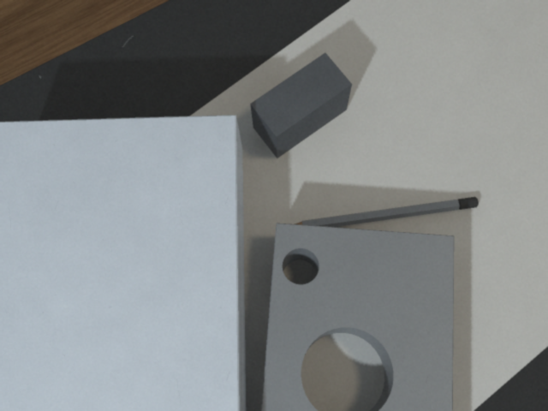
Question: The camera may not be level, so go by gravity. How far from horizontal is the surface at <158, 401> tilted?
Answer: 0 deg

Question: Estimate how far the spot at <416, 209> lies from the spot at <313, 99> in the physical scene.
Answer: 0.10m

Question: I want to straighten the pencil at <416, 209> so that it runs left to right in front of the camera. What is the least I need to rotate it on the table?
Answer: 8 deg

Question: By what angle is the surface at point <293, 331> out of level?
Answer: 0 deg

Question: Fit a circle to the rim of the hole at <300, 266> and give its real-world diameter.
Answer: 0.02m

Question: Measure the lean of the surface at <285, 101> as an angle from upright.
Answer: 90 deg

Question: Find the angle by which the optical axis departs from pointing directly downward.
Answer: 16 deg

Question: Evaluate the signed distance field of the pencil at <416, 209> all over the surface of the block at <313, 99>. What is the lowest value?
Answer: 0.05m

